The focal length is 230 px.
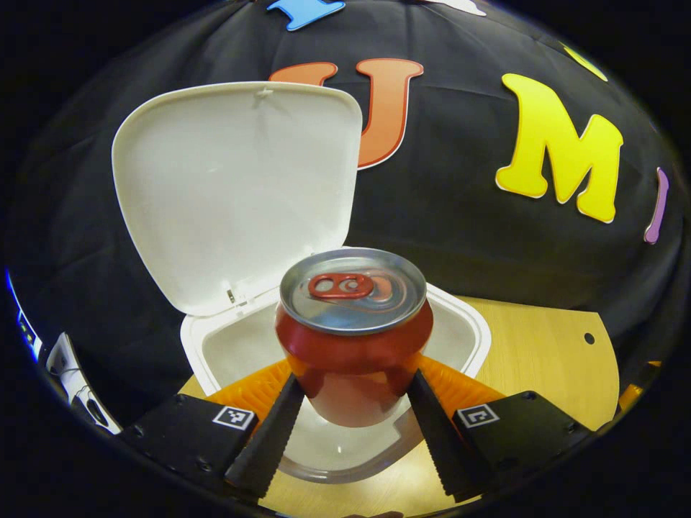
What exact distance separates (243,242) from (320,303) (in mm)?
114

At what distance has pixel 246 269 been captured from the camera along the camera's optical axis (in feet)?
0.564

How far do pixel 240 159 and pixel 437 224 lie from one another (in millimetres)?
352

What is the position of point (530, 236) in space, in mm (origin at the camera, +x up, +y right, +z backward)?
(53, 352, -335)

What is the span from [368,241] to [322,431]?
0.379 meters

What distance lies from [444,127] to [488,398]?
0.400 m

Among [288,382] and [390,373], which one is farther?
[288,382]

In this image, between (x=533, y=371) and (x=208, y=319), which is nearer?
(x=208, y=319)

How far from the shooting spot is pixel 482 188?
1.067 feet

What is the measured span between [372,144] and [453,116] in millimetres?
152

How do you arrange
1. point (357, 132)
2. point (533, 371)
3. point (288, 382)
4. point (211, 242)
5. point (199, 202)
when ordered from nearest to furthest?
1. point (288, 382)
2. point (199, 202)
3. point (211, 242)
4. point (357, 132)
5. point (533, 371)

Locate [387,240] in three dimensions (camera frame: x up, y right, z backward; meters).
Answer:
(0.040, 0.080, -0.433)

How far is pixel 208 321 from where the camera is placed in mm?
158

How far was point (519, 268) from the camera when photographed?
1.261 feet

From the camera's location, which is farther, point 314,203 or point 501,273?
point 501,273

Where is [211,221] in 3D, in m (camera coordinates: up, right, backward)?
(0.029, -0.090, -0.134)

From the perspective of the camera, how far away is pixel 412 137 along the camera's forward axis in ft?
1.051

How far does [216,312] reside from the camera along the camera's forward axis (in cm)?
16.2

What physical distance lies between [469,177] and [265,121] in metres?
0.335

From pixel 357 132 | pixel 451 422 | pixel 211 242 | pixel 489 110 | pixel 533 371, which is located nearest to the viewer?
pixel 451 422

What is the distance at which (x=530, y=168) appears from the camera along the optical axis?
0.890 feet

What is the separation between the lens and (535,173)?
271 mm

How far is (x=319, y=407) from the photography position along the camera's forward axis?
0.346ft
